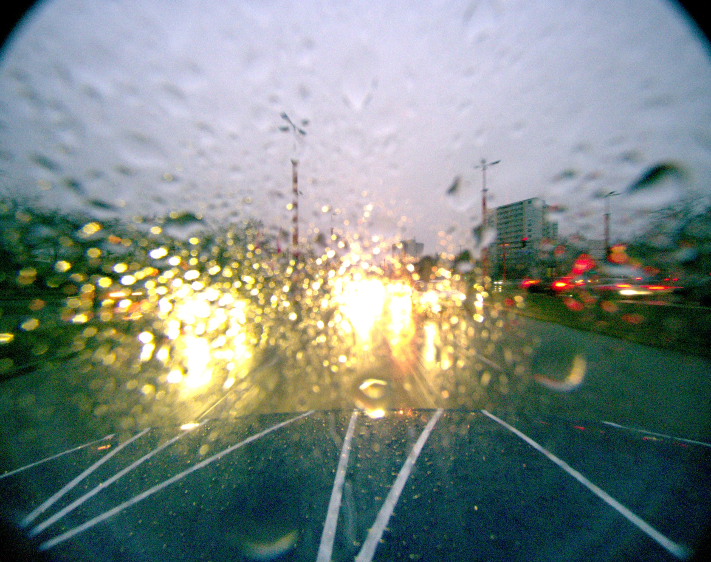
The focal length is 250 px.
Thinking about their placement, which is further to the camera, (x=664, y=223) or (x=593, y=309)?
(x=664, y=223)

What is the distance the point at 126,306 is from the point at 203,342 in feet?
41.6

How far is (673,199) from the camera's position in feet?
139

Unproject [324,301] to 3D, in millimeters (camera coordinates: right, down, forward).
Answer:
(-2714, 1473, 21101)

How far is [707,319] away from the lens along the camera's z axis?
338 inches

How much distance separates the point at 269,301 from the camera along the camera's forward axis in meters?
20.4

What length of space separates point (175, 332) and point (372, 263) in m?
55.2

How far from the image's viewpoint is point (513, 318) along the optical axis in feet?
32.2

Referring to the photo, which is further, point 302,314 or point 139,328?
point 302,314

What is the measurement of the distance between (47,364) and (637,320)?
16608mm

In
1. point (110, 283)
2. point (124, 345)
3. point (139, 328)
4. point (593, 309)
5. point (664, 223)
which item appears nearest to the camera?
point (124, 345)

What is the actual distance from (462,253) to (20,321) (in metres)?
83.7

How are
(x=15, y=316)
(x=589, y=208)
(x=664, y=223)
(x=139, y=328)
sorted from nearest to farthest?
(x=139, y=328)
(x=15, y=316)
(x=589, y=208)
(x=664, y=223)

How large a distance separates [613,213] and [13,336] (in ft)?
156

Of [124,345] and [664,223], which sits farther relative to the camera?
[664,223]

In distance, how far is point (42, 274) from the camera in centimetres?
5518

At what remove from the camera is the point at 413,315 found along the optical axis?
1183 cm

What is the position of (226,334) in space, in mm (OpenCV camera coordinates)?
(-4900, 1902, 9348)

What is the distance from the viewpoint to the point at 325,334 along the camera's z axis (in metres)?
7.93

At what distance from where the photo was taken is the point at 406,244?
7020 cm

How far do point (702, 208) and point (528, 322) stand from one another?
197 feet

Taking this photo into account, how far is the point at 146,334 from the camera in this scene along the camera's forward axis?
844 centimetres

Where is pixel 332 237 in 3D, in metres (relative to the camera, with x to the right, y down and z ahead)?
(-3.94, -7.47, 40.27)
